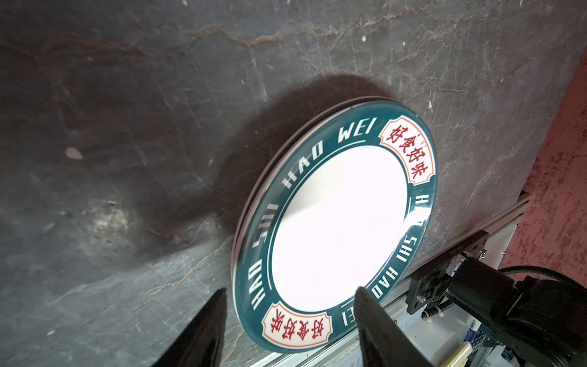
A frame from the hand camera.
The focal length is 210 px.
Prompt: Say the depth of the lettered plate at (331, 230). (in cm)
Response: Depth: 15.1 centimeters.

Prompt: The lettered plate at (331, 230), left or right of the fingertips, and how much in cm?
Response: Roughly 2.9 centimeters to the right for the lettered plate at (331, 230).

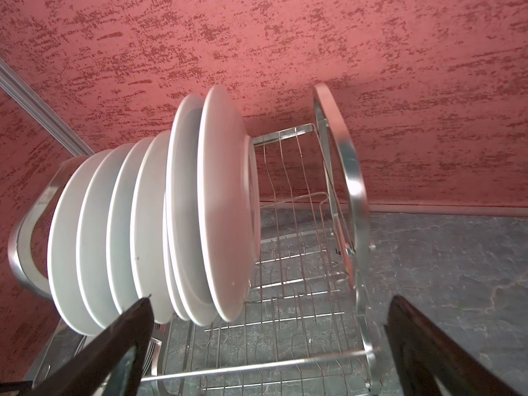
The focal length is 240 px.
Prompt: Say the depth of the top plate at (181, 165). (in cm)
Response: Depth: 16.3 centimeters.

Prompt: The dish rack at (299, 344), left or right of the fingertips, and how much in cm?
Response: Roughly 6.3 centimeters to the right for the dish rack.

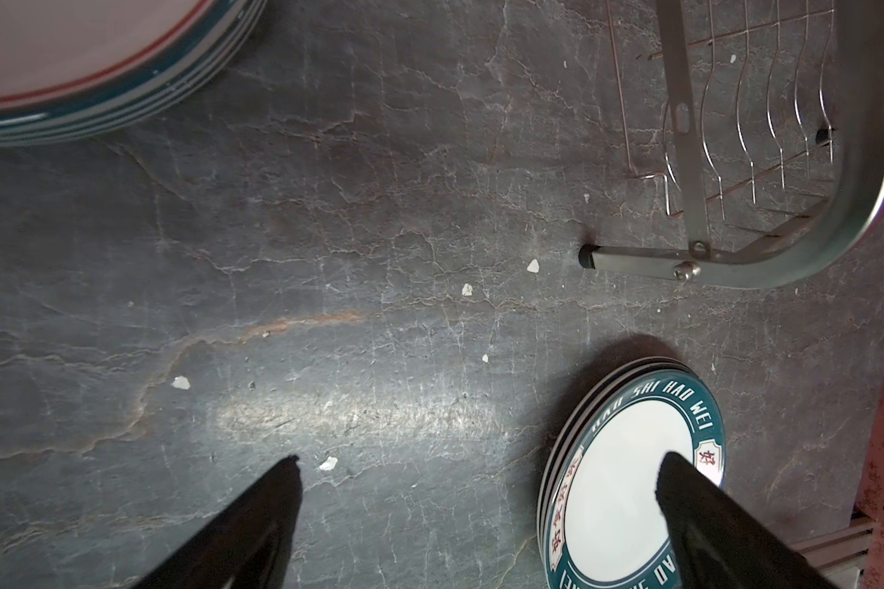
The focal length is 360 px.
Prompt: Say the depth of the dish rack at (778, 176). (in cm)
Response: Depth: 34.0 centimeters.

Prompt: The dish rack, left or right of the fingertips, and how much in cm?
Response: Roughly 28.1 centimeters to the right for the dish rack.

